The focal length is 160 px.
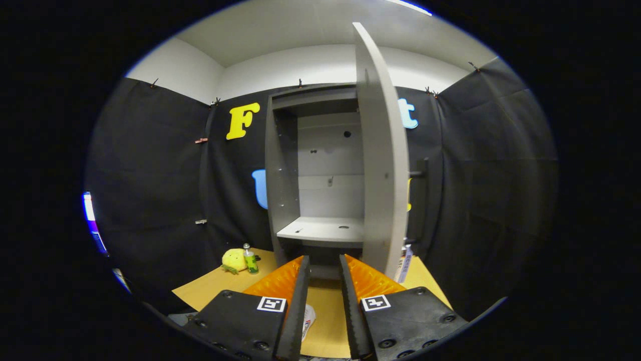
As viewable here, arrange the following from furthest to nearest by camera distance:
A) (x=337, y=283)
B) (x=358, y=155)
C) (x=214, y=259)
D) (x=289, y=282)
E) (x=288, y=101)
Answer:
(x=214, y=259) → (x=358, y=155) → (x=337, y=283) → (x=288, y=101) → (x=289, y=282)

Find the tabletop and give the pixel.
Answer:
(325, 311)

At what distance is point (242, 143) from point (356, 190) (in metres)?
0.816

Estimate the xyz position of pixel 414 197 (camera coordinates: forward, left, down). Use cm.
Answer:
(94.4, -57.7, 7.9)

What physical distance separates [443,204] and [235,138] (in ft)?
4.972

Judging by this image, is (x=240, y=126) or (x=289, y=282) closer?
(x=289, y=282)

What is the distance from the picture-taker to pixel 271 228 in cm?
55.3

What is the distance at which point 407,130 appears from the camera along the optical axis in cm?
92.0

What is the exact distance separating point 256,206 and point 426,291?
3.448ft

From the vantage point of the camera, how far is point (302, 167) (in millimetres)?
839

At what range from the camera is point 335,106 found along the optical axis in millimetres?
614

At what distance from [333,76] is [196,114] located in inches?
43.12

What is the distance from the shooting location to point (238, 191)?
3.246ft

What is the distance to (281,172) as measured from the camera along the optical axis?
0.646 meters

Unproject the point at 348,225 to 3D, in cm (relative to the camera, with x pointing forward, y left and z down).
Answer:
(66.5, -9.9, 18.6)

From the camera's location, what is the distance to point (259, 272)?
0.696 metres

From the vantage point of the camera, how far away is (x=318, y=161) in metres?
0.821
